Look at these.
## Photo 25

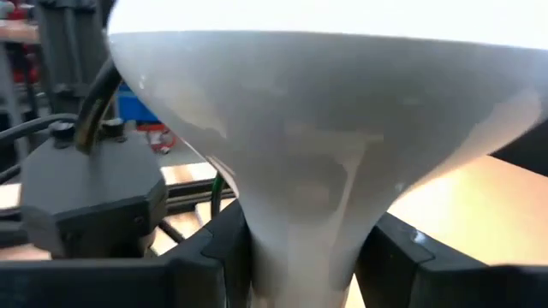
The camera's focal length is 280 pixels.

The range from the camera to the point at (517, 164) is 93.9 centimeters.
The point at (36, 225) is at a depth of 13.2 centimeters.
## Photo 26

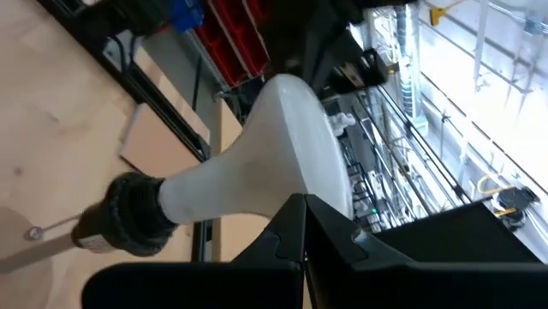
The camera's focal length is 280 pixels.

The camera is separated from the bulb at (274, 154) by 13.2 centimeters.
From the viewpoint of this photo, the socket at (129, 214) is 15.6 centimeters away.
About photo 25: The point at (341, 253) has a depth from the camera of 7.0 centimeters.
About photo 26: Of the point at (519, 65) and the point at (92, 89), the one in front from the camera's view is the point at (92, 89).
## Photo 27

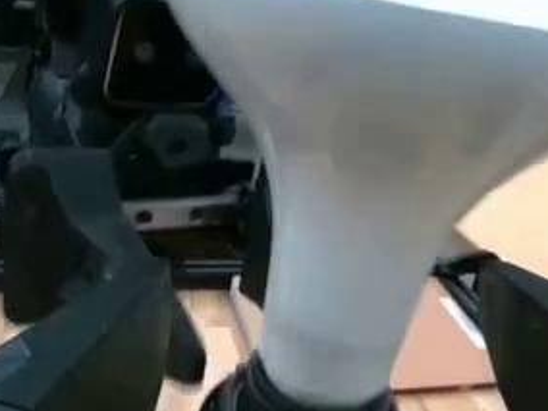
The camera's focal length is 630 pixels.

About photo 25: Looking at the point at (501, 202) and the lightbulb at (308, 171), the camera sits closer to the lightbulb at (308, 171).
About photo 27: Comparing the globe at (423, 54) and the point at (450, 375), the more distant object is the point at (450, 375).
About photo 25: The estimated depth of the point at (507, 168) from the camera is 86.3 centimeters.
